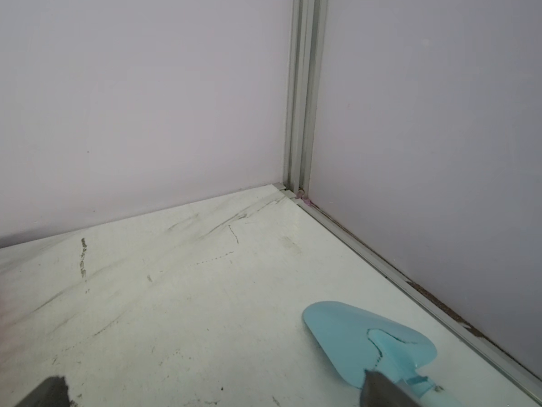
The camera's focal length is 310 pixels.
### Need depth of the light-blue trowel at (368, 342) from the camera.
Depth: 8.8 inches.

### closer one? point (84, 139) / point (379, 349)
That would be point (379, 349).

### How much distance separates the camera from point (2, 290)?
It's about 9.9 inches away.

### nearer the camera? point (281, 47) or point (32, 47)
Point (32, 47), by the look of it.

